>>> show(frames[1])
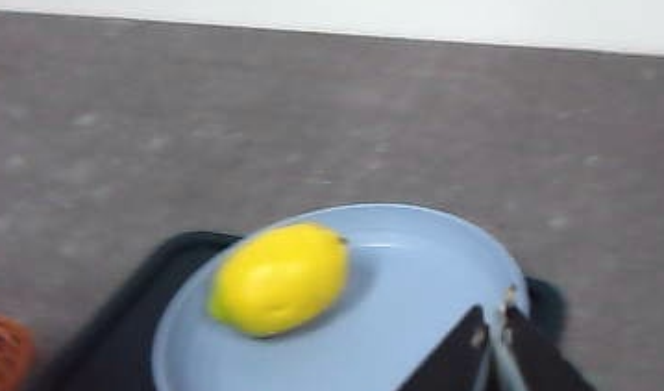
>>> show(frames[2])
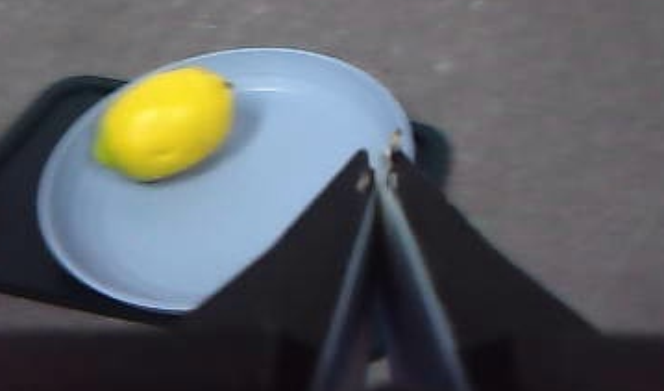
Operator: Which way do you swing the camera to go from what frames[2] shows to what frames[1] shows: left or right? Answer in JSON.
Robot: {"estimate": "left"}
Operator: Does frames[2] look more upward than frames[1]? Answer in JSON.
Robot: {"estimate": "no"}
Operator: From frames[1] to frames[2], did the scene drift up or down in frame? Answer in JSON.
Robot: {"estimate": "up"}
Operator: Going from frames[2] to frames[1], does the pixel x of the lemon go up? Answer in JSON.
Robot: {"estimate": "yes"}
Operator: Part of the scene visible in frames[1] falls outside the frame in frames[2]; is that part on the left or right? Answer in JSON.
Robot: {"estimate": "left"}
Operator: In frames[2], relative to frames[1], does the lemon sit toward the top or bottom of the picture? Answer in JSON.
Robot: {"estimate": "top"}
